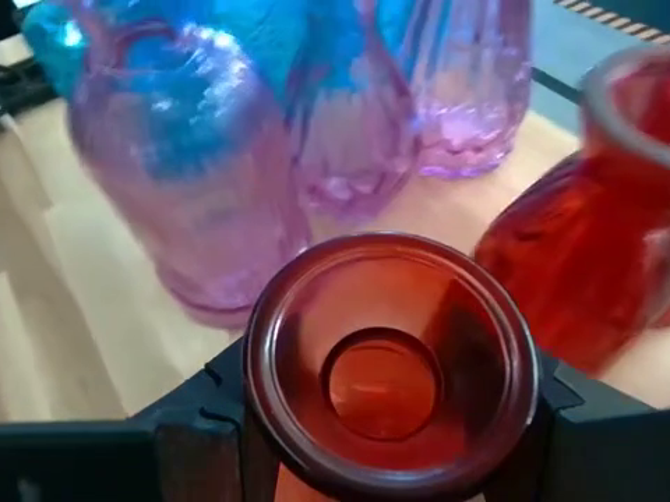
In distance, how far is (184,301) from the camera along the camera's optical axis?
17.9 centimetres

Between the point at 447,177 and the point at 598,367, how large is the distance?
11.5 cm

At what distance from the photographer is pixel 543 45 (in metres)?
2.063

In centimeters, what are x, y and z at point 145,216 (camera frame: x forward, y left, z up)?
(13.7, 5.8, 1.0)

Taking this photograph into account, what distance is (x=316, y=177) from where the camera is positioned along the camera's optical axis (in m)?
0.182

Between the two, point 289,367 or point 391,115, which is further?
point 391,115

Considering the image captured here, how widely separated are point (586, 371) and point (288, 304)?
0.335 feet

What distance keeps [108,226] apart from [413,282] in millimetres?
401

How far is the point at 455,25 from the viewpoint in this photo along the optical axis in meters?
0.172

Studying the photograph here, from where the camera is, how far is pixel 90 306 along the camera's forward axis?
1.199 feet

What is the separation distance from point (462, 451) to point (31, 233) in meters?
0.464

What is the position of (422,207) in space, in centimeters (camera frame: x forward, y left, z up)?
(21.4, -4.1, 2.1)

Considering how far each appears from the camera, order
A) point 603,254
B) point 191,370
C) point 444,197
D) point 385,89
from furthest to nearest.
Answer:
point 191,370
point 444,197
point 385,89
point 603,254

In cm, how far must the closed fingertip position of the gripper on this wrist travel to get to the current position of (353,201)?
9.3

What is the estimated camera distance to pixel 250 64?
12.6cm

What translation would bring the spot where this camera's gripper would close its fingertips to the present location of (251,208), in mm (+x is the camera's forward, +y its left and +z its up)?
(40, 36, 33)

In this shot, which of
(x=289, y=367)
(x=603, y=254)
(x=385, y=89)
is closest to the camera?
(x=289, y=367)

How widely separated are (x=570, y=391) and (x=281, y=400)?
0.042 metres

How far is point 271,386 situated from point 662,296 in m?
0.098

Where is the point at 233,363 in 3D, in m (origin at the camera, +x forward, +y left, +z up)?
(0.075, 0.017, -0.019)

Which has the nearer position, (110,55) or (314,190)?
(110,55)

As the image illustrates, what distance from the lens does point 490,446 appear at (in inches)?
2.54

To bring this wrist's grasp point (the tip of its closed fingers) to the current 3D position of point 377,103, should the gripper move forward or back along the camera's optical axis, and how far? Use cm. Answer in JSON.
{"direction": "forward", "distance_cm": 5.5}

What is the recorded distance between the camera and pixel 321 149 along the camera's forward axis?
6.81 inches

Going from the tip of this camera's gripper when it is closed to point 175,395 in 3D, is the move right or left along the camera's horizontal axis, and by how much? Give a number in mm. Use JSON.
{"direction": "left", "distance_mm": 32}

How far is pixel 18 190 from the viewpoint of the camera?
0.448 metres

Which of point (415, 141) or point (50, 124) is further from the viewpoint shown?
point (50, 124)
